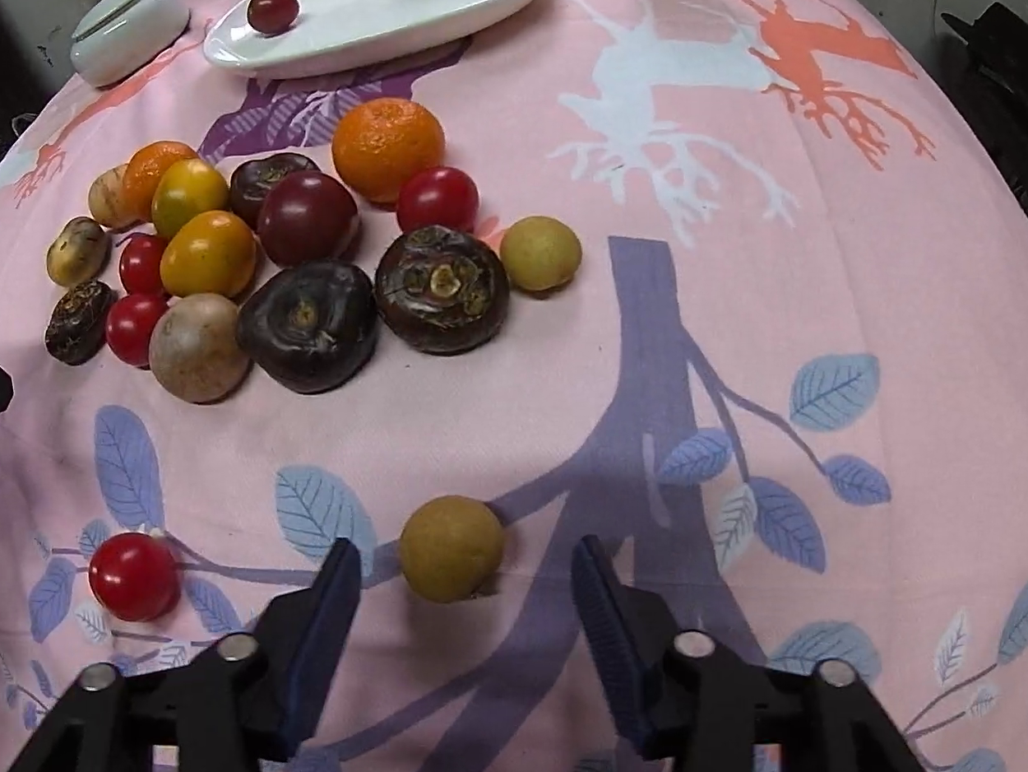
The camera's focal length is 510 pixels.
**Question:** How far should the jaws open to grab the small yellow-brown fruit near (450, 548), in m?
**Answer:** I'd estimate 0.028 meters.

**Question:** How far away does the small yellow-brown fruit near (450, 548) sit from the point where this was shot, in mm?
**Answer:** Looks like 125 millimeters.

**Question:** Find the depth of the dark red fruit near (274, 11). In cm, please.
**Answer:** 25.7 centimeters from the camera.

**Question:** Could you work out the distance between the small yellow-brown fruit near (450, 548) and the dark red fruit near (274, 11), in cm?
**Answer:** Estimated: 38.2 centimeters.

